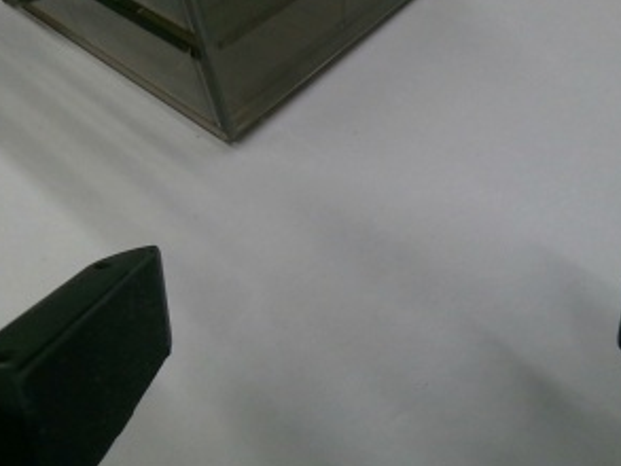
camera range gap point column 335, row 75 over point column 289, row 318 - 49 millimeters
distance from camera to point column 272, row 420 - 109 millimeters
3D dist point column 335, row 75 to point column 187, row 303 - 99 millimeters
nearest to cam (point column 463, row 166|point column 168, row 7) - Point column 168, row 7
